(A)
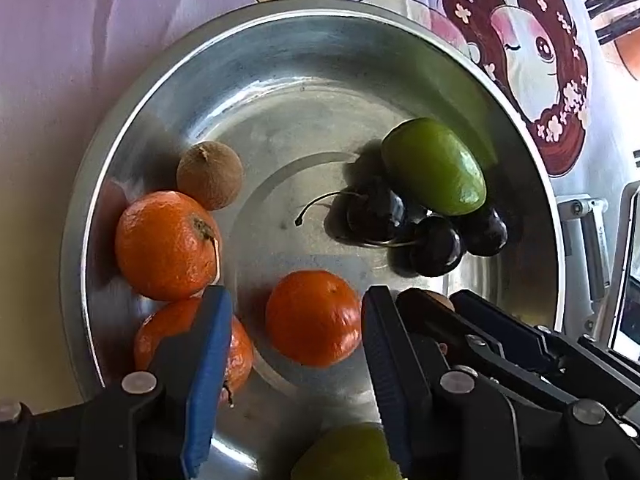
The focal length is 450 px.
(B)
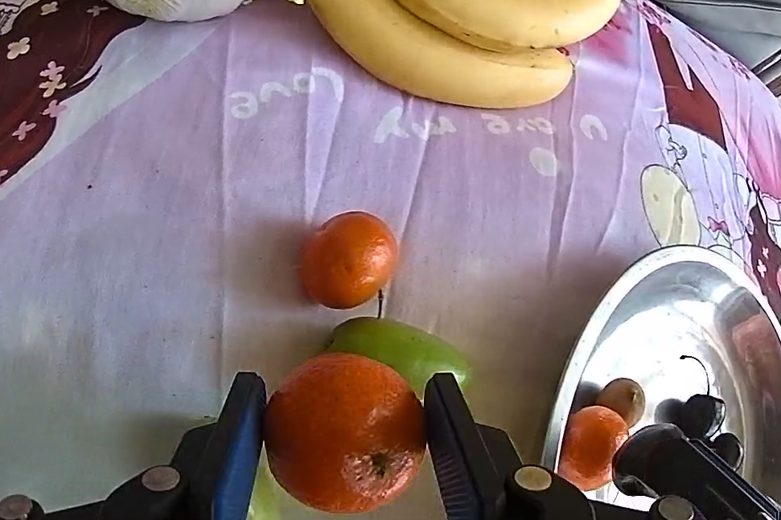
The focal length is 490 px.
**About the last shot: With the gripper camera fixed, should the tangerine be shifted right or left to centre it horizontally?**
left

